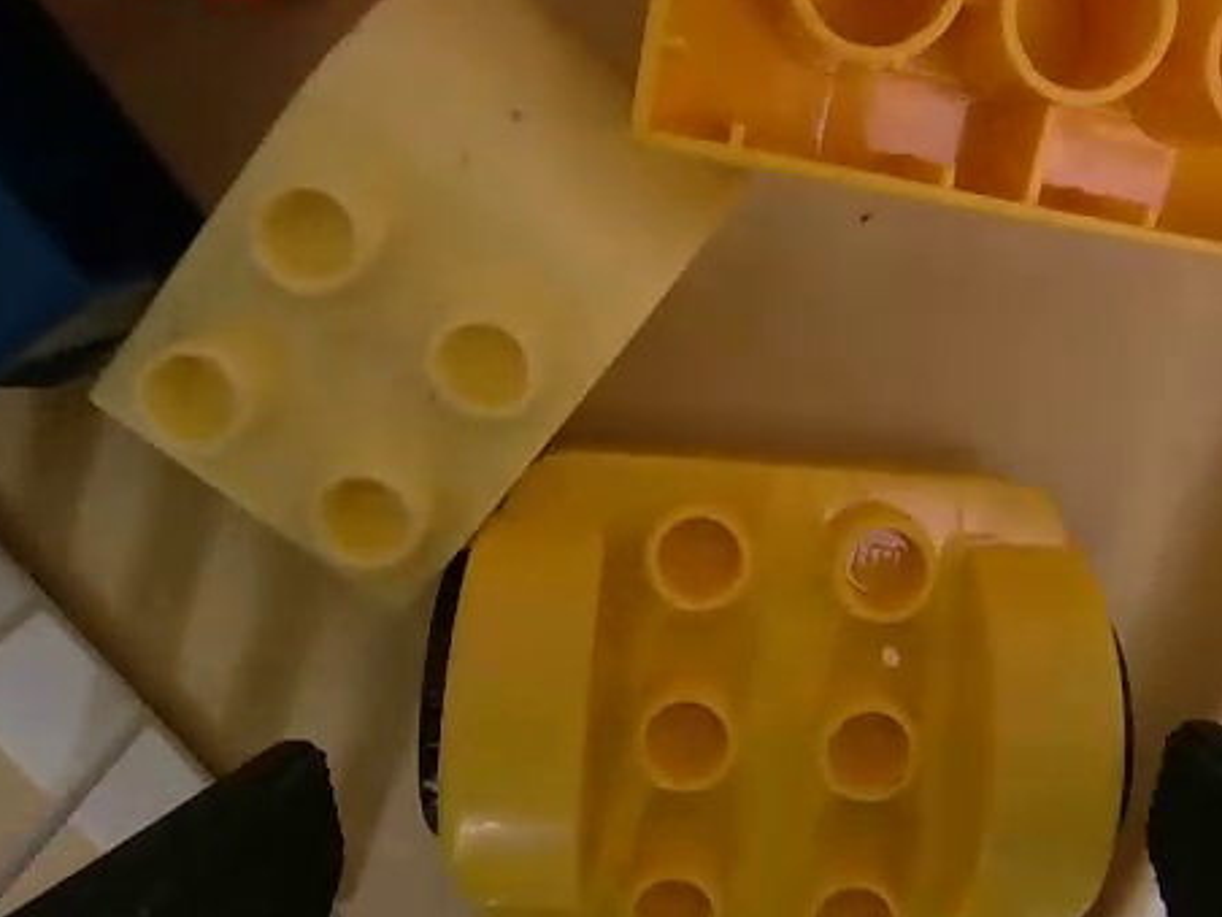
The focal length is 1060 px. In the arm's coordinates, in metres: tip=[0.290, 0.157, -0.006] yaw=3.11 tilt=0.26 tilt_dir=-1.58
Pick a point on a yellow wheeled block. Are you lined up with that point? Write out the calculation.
Yellow wheeled block: pixel (771, 674)
Spot straight below the gripper: (745, 793)
Offset right in the picture: about 0.003 m
Offset up in the picture: about 0.012 m
Picture right, in the arm's axes = (cos(yaw), sin(yaw)) = (cos(3.11), sin(3.11)) = (-1.000, 0.032)
Picture up, in the arm's axes = (-sin(yaw), cos(yaw)) = (-0.032, -1.000)
Move = offset right * picture right + offset up * picture up = 0.003 * (-1.000, 0.032) + 0.012 * (-0.032, -1.000) = (-0.003, -0.012) m
Target = tip + move = (0.290, 0.157) + (-0.003, -0.012) = (0.287, 0.145) m
Length of the move = sqrt((-0.003)^2 + (-0.012)^2) = 0.012 m
Lined up (within 0.02 m)? 0.012 < 0.02, so yes
